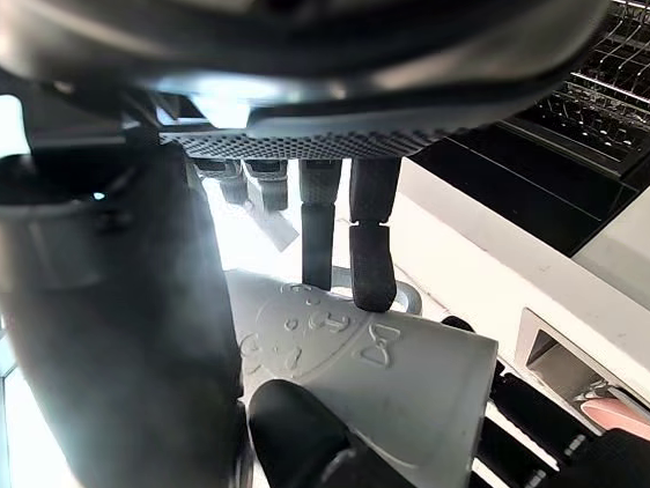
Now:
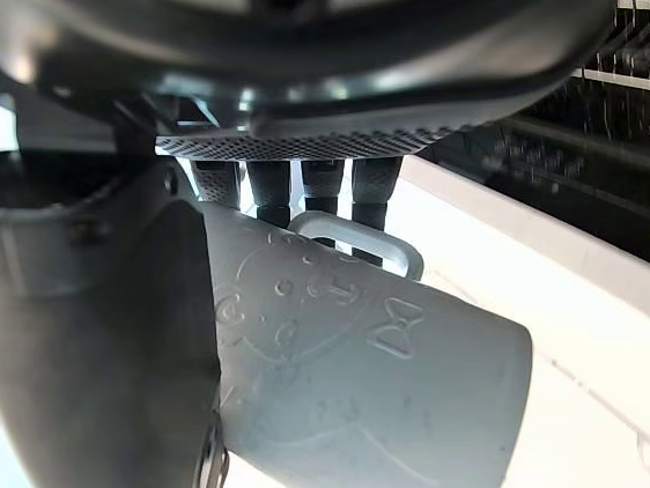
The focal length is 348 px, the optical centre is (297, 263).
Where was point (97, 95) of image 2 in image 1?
on the gripper
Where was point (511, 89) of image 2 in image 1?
on the gripper
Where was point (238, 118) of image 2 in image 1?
on the gripper
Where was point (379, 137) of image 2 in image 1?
on the gripper
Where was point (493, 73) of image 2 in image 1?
on the gripper
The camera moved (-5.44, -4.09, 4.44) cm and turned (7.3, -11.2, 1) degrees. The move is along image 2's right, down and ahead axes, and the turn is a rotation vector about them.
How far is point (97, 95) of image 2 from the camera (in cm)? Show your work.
Match in image 1: it moves with the camera, so can't triangulate
Estimated depth: about 4.6 cm
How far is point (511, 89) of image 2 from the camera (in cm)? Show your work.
Match in image 1: it moves with the camera, so can't triangulate
Estimated depth: about 4.9 cm
